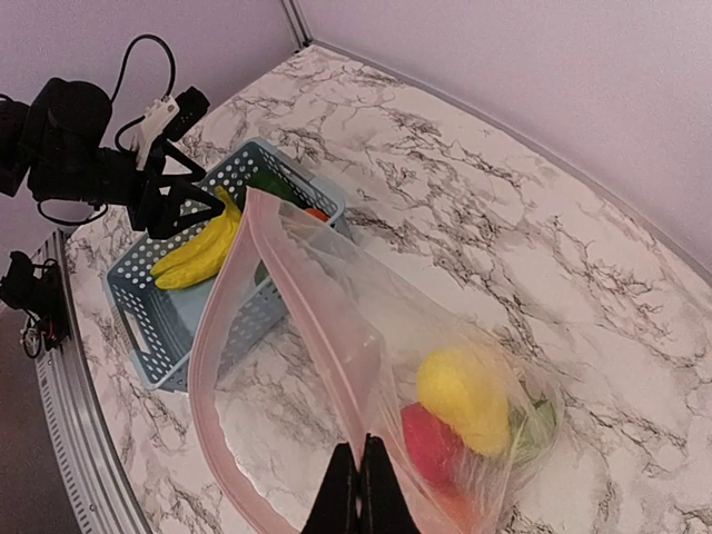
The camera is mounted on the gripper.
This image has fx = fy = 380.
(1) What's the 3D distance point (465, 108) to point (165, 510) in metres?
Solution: 0.695 m
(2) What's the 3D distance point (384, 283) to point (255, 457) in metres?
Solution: 0.248 m
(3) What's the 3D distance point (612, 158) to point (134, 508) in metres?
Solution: 0.749 m
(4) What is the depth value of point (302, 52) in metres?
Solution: 0.752 m
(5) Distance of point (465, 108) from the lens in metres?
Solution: 0.543 m
